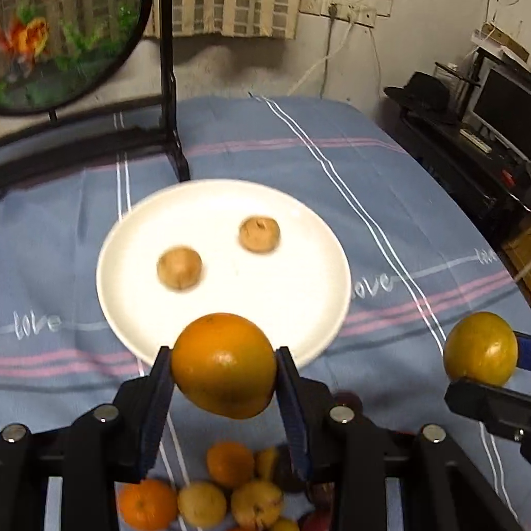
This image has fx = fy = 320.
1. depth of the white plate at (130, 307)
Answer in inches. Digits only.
11.6
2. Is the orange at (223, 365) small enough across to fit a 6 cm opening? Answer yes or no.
Yes.
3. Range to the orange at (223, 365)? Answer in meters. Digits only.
0.099
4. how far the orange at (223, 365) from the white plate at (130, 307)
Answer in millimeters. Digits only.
214
